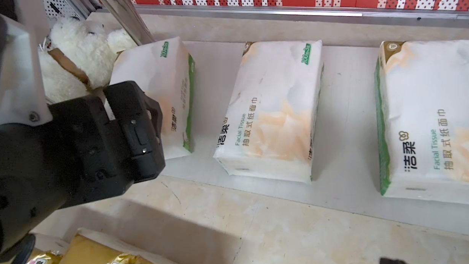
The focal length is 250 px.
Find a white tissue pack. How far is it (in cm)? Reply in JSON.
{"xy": [446, 156], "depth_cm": 19.3}
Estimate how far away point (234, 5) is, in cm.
56.0
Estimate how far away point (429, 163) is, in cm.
19.5
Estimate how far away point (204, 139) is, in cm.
31.1
